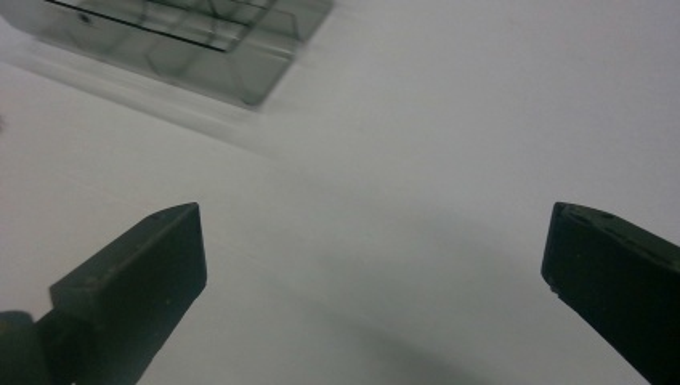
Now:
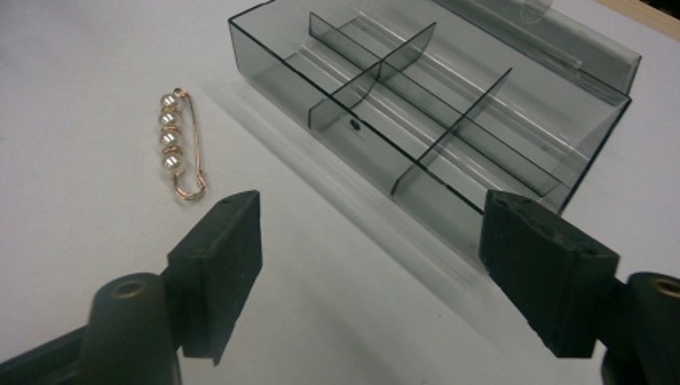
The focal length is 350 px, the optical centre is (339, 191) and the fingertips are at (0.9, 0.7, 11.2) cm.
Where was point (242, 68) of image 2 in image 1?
[19, 25]
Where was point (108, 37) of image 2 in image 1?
out of view
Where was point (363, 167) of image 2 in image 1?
[137, 65]
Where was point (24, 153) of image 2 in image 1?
out of view
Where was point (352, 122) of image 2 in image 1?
[80, 16]
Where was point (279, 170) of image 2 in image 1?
[71, 94]
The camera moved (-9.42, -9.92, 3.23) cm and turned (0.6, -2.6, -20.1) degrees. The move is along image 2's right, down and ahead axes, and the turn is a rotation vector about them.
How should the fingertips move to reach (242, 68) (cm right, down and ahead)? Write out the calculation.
Match in image 1: (19, 25)
Lens distortion: small
With the camera's turn undone = (19, 25) rotated by (-0.6, 2.6, 20.1) degrees = (120, -58)
Disparity in y = -58 - 68 = -126 px
Pixels from centre = -58 - 191 = -249 px
Depth = (focal length * move down - pixels from centre * move ahead) / disparity = (350 * (-9.92) - (-249) * 3.23) / (-126) = (-3472 - (-804.27)) / (-126) = -2667.73 / (-126) = 21.2 cm
Right of the camera = (x - centre x) * depth / focal length = (242 - 339) * 21.2 / 350 = -5.9 cm
Down from the camera = (y - centre y) * depth / focal length = (68 - 191) * 21.2 / 350 = -7.5 cm
Offset = (right, down, depth) - fingertips = (-5.9, -7.5, 21.2) - (0.9, 0.7, 11.2) = (-6.8, -8.2, 10.0) cm
Is that point where the fingertips would close? no
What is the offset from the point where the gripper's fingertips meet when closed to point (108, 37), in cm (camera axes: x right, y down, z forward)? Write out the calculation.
Match in image 1: out of view, so can't triangulate
Depth: about 22.9 cm
Right of the camera: about -15.3 cm
Down from the camera: about -10.2 cm
Offset = (right, down, depth) - fingertips = (-15.3, -10.2, 22.9) - (0.9, 0.7, 11.2) = (-16.2, -10.9, 11.7) cm
Is that point where the fingertips would close? no
